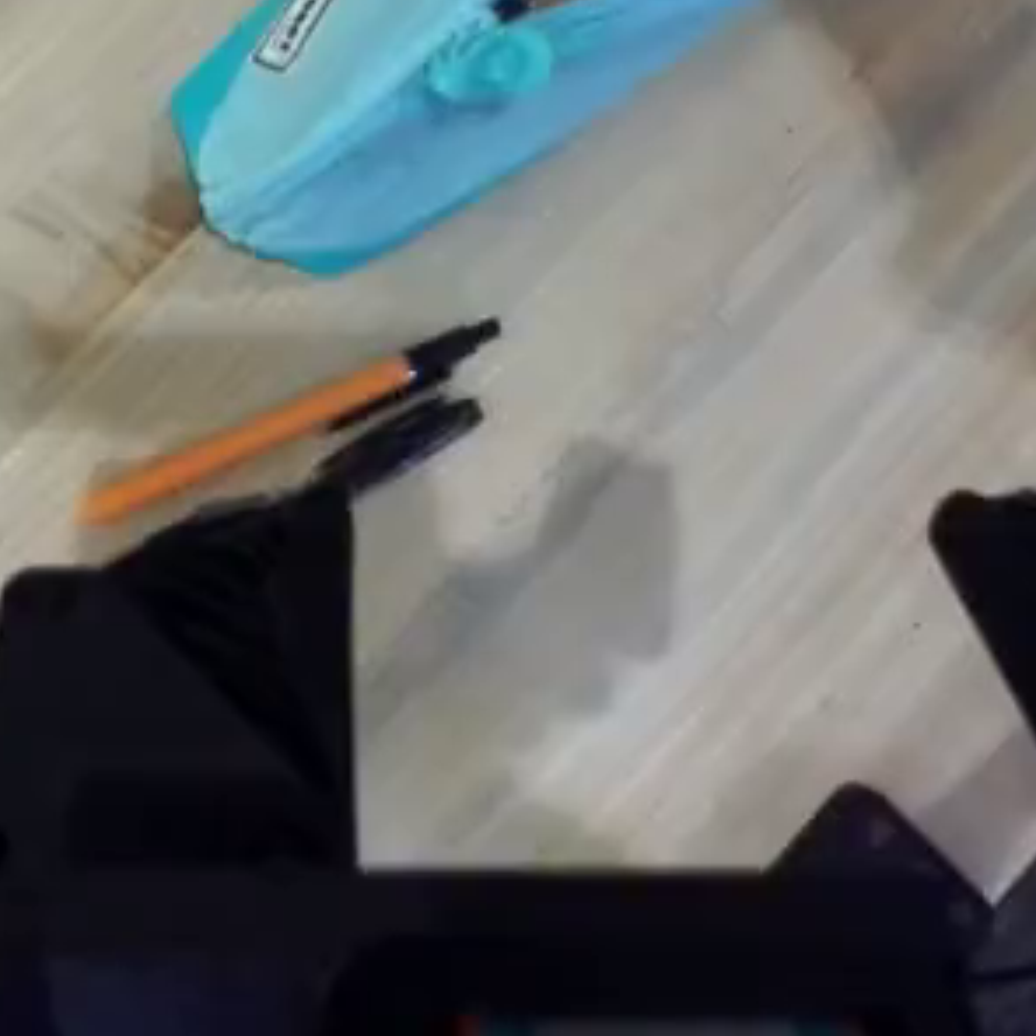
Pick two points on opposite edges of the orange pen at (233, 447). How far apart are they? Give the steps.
True span ≈ 14.7 cm
Edge pixels: (77, 514), (499, 333)
Span in the image = √((499 − 77)² + (514 − 333)²) = 459 px
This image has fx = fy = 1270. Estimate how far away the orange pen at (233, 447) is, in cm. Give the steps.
Distance from the camera = focal length × true span ÷ span in the image = 1270 × 14.7 ÷ 459 = 40.7 cm
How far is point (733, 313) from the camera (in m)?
0.434
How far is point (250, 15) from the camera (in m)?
0.383
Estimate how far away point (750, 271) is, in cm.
43.5
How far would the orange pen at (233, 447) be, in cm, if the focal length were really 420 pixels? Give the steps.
Distance from the camera = focal length × true span ÷ span in the image = 420 × 14.7 ÷ 459 = 13.5 cm
